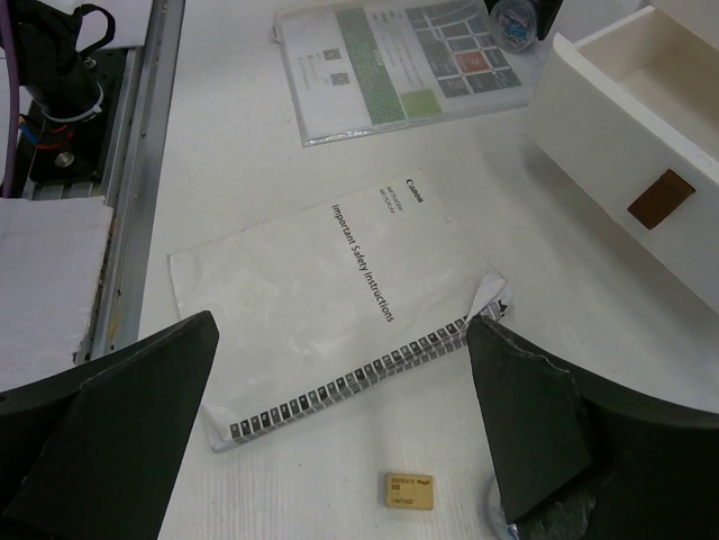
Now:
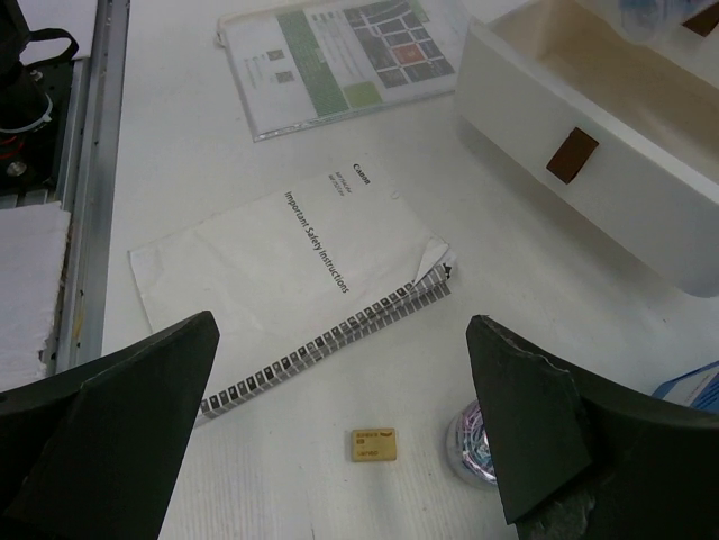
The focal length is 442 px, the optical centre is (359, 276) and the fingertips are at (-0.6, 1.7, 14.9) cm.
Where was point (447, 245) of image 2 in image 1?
[504, 281]
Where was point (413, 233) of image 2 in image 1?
[467, 262]
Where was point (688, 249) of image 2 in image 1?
out of view
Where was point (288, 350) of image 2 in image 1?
[325, 379]
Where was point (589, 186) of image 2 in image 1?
[676, 235]
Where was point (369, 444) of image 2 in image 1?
[404, 491]
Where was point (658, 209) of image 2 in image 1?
out of view
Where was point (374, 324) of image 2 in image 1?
[419, 360]
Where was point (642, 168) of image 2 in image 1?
out of view
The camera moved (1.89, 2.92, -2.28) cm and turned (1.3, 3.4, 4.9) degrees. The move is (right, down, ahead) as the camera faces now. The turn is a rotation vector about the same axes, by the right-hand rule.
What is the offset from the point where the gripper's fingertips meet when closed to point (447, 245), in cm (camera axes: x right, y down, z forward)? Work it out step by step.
In image 1: (504, 281)
Lens distortion: small
With the camera's turn undone = (504, 281) rotated by (-1.3, -3.4, -4.9) degrees = (476, 280)
Parallax in y = 280 - 245 = 35 px
Pixels from centre = 280 - 276 = 4 px
Depth = (focal length * move down - pixels from centre * move ahead) / parallax = (442 * 2.92 - 4 * (-2.28)) / 35 = (1290.64 - (-9.12)) / 35 = 1299.76 / 35 = 37.1 cm
Right of the camera = (x - centre x) * depth / focal length = (447 - 359) * 37.1 / 442 = 7.4 cm
Down from the camera = (y - centre y) * depth / focal length = (245 - 276) * 37.1 / 442 = -2.6 cm
From the fingertips = (right, down, depth) - fingertips = (7.4, -2.6, 37.1) - (-0.6, 1.7, 14.9) = (8.0, -4.3, 22.2) cm
Between the fingers? no
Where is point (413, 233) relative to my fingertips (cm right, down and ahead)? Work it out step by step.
In image 1: (467, 262)
Lens distortion: small
With the camera's turn undone = (467, 262) rotated by (-1.3, -3.4, -4.9) degrees = (438, 264)
Parallax in y = 264 - 233 = 31 px
Pixels from centre = 264 - 276 = -12 px
Depth = (focal length * move down - pixels from centre * move ahead) / parallax = (442 * 2.92 - (-12) * (-2.28)) / 31 = (1290.64 - 27.36) / 31 = 1263.28 / 31 = 40.8 cm
Right of the camera = (x - centre x) * depth / focal length = (413 - 359) * 40.8 / 442 = 5.0 cm
Down from the camera = (y - centre y) * depth / focal length = (233 - 276) * 40.8 / 442 = -4.0 cm
From the fingertips = (right, down, depth) - fingertips = (5.0, -4.0, 40.8) - (-0.6, 1.7, 14.9) = (5.6, -5.7, 25.9) cm
Between the fingers? no
